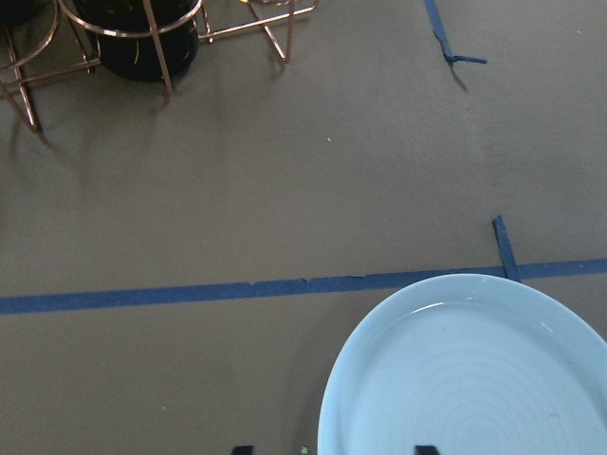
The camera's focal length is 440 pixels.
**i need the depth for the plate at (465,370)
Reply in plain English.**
From the viewpoint of this photo, the plate at (465,370) is 26 centimeters away.

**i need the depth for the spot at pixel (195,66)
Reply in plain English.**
From the viewpoint of this photo, the spot at pixel (195,66) is 32 centimeters away.

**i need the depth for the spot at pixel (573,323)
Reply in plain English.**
From the viewpoint of this photo, the spot at pixel (573,323) is 26 centimeters away.

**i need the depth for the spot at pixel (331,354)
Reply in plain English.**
From the viewpoint of this photo, the spot at pixel (331,354) is 26 centimeters away.

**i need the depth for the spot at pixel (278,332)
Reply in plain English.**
From the viewpoint of this photo, the spot at pixel (278,332) is 26 centimeters away.

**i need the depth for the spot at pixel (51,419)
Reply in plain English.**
From the viewpoint of this photo, the spot at pixel (51,419) is 23 centimeters away.

